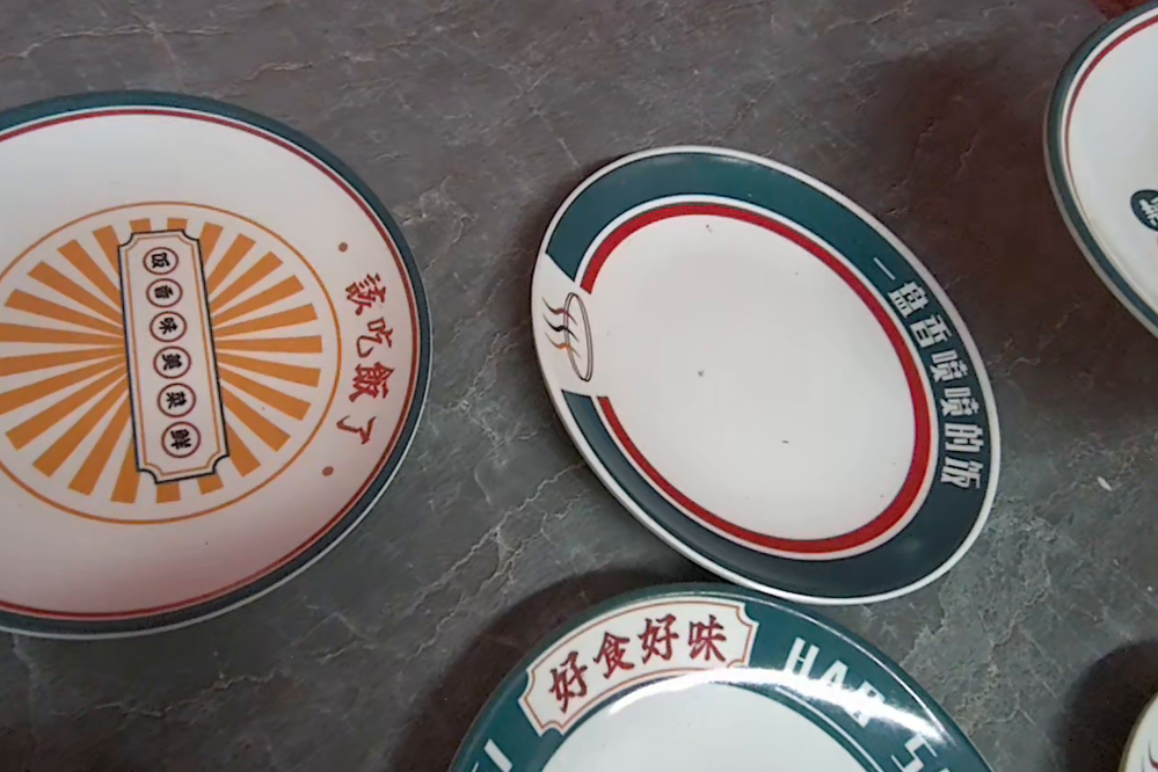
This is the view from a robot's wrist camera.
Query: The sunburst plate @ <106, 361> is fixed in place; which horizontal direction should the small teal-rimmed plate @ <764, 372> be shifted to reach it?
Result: Left
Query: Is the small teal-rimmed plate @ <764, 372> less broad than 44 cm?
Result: Yes
